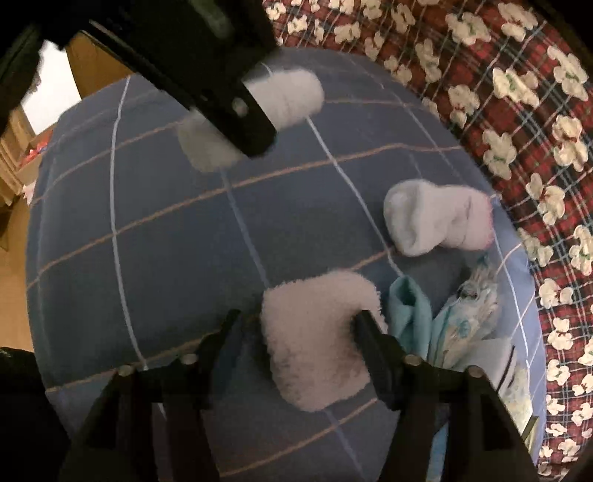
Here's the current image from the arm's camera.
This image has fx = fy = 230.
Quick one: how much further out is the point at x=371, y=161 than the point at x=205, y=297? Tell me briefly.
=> It's 0.068 m farther away.
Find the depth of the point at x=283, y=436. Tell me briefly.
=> 0.108 m.
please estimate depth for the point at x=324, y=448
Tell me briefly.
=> Its depth is about 0.109 m.
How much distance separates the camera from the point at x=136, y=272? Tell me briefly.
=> It's about 0.120 m away.
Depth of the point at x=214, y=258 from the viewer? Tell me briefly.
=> Looks like 0.136 m.
